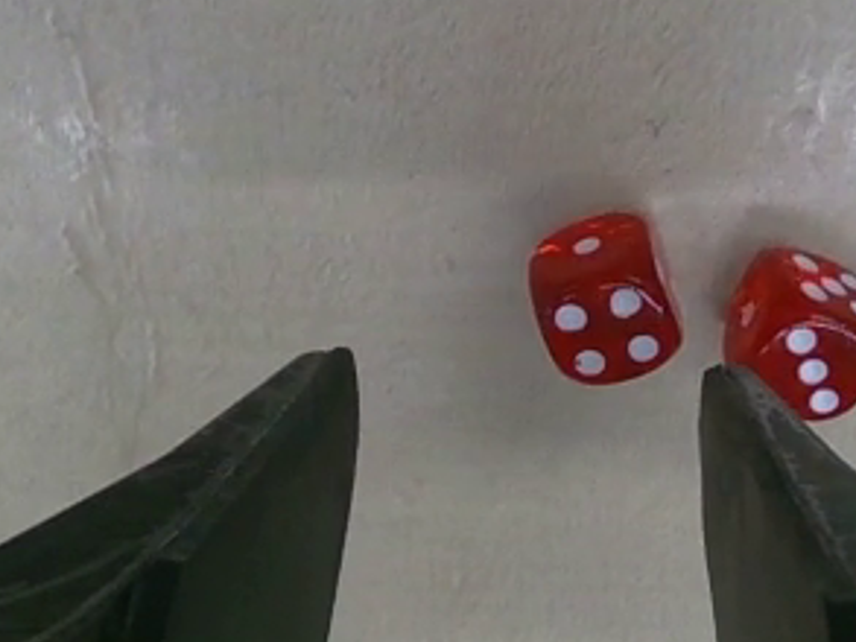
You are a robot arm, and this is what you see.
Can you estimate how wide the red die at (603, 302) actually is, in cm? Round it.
about 2 cm

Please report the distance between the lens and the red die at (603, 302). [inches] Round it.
about 7 in

